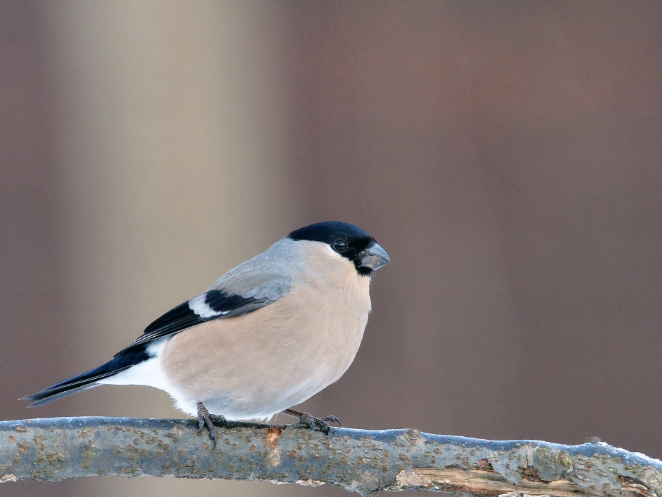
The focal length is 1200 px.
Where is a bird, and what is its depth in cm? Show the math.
Position in the image: (256, 334)
Edge pixels: (32, 403), (389, 259)
Apparent span = √((389 − 32)² + (403 − 259)²) = 385 px
Real span ≈ 14.8 cm
Distance from the camera = focal length × real span ÷ apparent span = 1200 × 14.8 ÷ 385 = 46.1 cm
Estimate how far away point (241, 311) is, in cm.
46.1
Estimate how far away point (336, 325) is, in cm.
45.7
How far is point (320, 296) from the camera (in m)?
0.46
